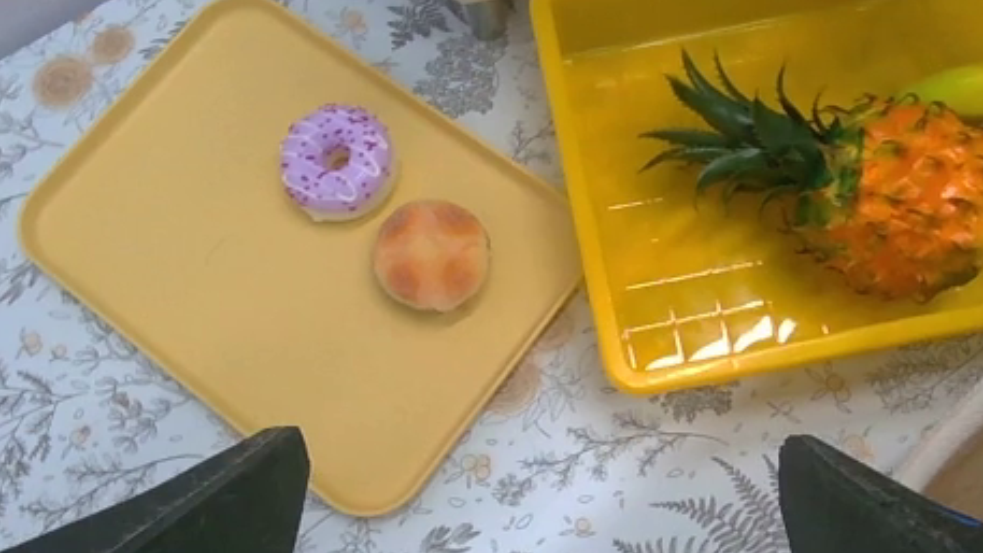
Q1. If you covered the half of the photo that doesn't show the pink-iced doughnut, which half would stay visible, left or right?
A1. left

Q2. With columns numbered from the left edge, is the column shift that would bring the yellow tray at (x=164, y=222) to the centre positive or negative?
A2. positive

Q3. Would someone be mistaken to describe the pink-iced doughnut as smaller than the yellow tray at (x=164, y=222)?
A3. no

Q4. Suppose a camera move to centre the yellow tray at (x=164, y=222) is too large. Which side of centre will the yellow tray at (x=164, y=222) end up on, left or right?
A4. right

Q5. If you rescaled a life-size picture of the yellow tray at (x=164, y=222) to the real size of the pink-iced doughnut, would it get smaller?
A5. yes

